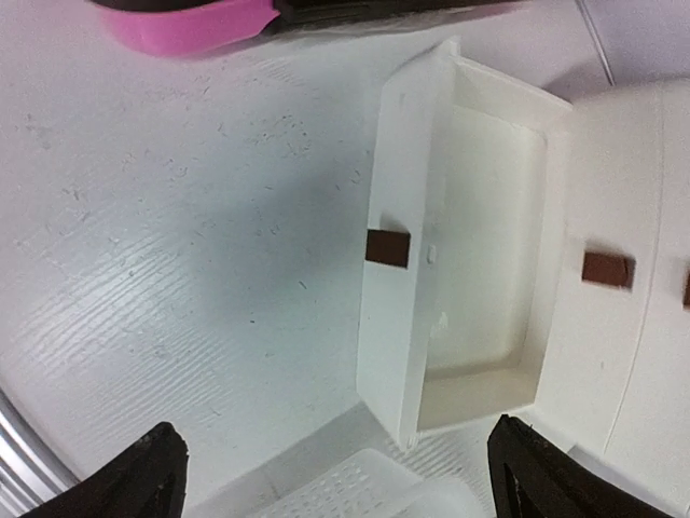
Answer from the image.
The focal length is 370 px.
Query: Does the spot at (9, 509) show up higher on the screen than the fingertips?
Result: no
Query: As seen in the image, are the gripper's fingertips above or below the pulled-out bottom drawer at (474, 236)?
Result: below
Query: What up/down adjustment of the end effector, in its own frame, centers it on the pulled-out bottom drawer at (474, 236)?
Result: down by 0.023 m
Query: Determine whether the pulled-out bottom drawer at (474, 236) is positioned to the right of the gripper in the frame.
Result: yes
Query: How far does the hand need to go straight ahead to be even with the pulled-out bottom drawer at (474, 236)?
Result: about 0.207 m
